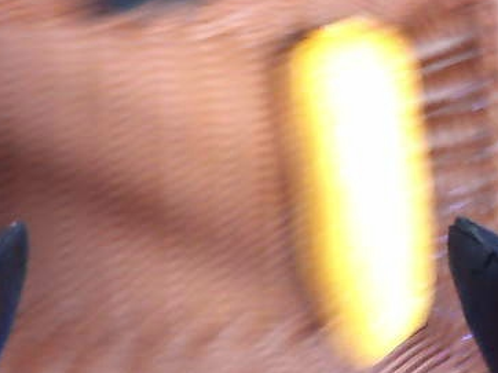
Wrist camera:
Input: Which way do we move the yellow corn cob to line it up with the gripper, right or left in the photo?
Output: left
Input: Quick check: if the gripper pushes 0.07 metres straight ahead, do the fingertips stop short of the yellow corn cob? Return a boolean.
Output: true
